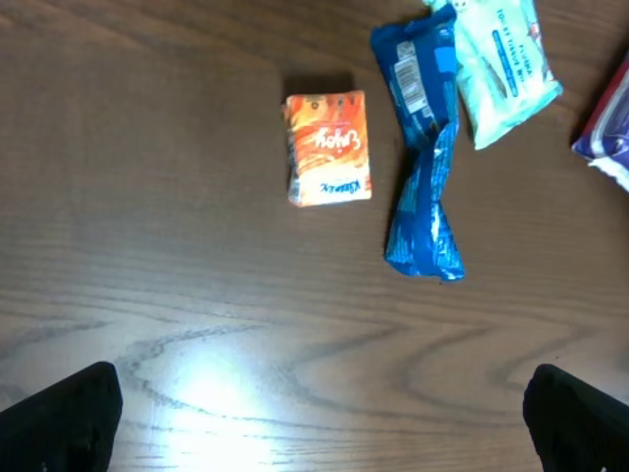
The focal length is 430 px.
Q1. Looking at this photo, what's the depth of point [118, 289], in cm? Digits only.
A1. 29.0

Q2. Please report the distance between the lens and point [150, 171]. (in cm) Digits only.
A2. 28.6

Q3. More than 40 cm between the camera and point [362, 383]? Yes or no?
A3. No.

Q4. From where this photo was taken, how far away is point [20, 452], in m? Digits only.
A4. 0.068

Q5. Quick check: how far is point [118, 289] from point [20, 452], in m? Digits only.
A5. 0.237

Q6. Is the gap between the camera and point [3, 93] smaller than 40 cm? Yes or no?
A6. Yes.

